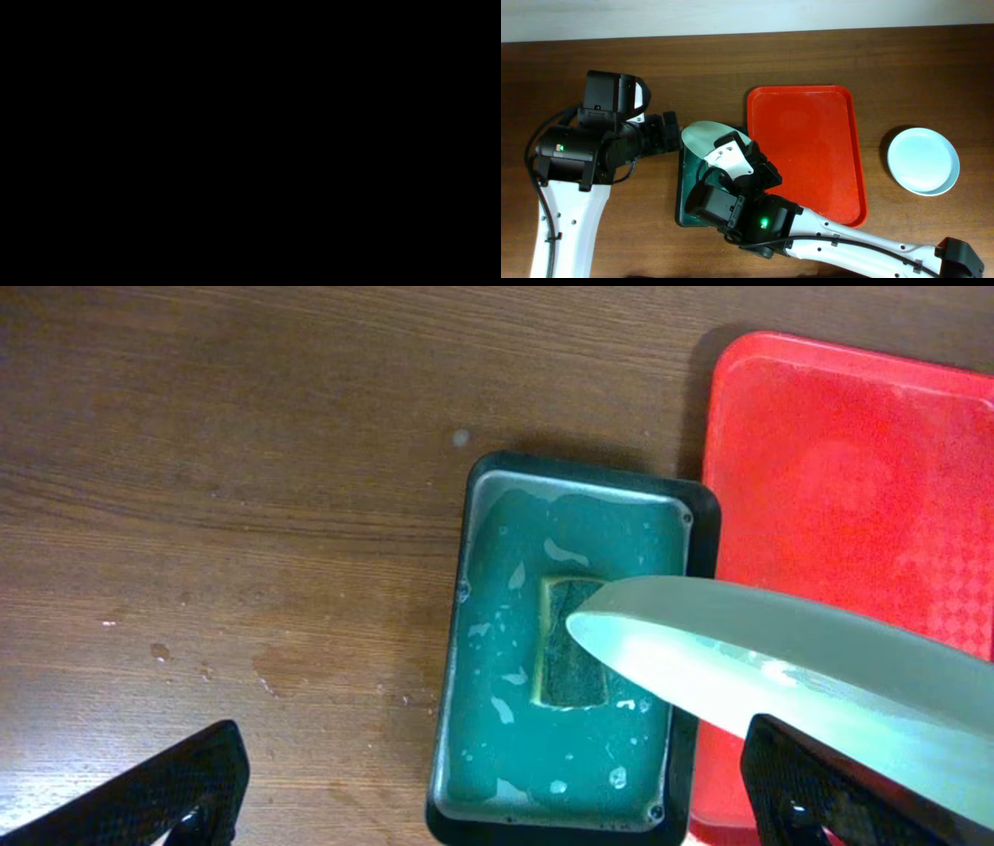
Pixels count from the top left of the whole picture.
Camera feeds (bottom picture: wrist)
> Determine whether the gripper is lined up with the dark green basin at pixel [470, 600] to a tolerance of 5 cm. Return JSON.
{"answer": false}
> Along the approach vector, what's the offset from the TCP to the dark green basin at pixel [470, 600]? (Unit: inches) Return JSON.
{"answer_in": 10.1}
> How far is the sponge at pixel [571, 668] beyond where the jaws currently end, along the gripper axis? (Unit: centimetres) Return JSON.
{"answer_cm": 22.3}
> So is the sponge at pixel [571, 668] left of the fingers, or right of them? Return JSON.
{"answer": "right"}
